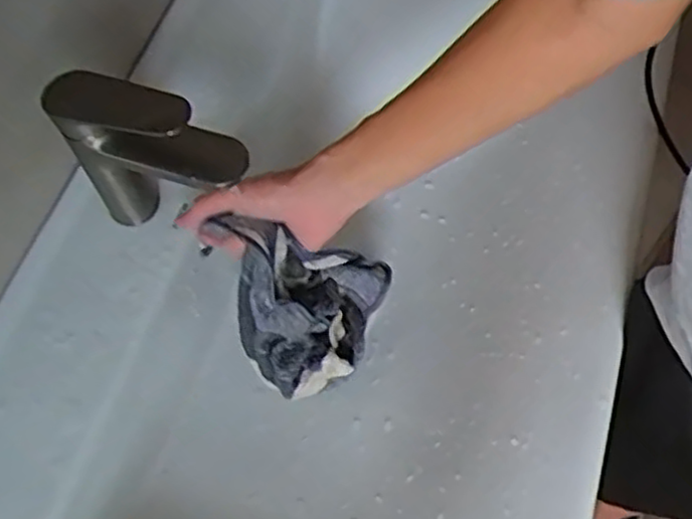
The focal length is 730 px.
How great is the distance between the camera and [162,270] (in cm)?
65.1

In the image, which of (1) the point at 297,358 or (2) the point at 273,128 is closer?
(1) the point at 297,358

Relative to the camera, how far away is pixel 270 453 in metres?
0.694

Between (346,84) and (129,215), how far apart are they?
285 millimetres

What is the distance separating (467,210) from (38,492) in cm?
46.3

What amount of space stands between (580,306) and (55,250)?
453mm

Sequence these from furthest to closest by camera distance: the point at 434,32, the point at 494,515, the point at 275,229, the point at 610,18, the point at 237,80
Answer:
the point at 434,32, the point at 237,80, the point at 275,229, the point at 494,515, the point at 610,18

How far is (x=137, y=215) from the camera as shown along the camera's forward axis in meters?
0.652

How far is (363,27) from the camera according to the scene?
77.5cm

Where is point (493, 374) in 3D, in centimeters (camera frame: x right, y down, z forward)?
(12.7, 9.9, 62.7)

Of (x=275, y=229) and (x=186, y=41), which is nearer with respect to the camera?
(x=275, y=229)

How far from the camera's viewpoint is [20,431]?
0.577 m

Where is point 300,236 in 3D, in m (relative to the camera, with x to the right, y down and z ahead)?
(-0.039, -0.019, 0.629)

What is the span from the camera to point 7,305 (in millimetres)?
620

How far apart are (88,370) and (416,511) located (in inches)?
11.64

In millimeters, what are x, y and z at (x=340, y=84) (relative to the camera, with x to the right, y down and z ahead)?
(-6, -189, 795)

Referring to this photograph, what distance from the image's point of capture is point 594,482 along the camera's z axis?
21.05 inches

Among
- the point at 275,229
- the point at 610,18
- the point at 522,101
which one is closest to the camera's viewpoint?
the point at 610,18

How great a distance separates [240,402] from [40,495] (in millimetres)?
203

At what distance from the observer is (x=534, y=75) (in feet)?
1.567

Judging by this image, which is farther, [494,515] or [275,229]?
[275,229]

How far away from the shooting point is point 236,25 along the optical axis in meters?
0.789

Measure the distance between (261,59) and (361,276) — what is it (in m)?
0.254
